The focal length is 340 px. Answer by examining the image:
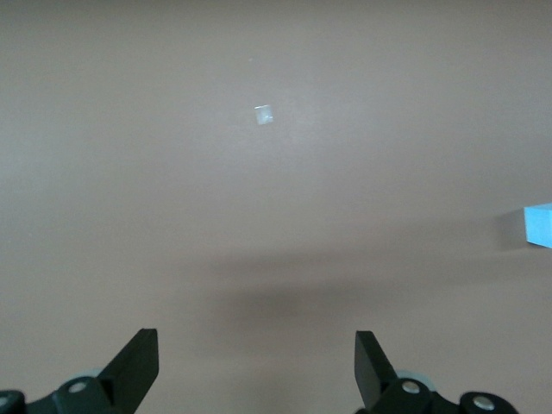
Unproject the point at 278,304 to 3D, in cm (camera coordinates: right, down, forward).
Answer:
(-0.1, 16.8, 60.1)

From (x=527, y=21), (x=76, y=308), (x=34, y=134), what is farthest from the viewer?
(x=76, y=308)

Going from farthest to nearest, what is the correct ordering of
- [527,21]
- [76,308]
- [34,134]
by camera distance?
1. [76,308]
2. [34,134]
3. [527,21]

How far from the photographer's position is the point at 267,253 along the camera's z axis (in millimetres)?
590

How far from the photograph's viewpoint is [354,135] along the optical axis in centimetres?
55.8

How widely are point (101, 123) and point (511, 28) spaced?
0.690 meters

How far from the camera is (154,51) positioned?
21.70 inches

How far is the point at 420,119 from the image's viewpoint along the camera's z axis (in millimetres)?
551

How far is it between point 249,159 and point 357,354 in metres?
0.450

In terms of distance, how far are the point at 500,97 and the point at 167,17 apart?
561 mm

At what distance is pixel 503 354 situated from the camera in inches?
23.51

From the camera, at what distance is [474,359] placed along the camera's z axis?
600 mm

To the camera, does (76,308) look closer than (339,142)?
No

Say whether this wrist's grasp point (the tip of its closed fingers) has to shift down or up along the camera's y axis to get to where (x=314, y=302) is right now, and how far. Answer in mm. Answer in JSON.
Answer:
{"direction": "down", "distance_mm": 102}

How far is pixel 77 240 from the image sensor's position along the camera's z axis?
1.966ft

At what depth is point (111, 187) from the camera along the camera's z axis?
0.584m

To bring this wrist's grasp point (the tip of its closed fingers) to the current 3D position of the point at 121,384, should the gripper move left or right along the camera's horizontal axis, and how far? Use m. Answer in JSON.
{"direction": "left", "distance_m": 0.045}

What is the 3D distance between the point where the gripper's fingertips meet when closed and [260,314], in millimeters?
458

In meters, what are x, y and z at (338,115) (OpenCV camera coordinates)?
(0.099, -0.159, 0.555)

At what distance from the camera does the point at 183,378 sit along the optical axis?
2.054 feet

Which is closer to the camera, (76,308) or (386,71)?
(386,71)

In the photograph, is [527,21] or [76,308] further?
[76,308]

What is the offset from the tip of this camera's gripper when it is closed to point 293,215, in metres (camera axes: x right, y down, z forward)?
(0.036, -0.055, 0.415)

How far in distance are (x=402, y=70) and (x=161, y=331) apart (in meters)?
0.620

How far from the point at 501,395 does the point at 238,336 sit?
0.493m

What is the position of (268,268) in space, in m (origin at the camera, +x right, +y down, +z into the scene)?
(-0.018, 0.103, 0.593)

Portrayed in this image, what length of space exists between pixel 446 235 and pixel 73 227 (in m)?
0.658
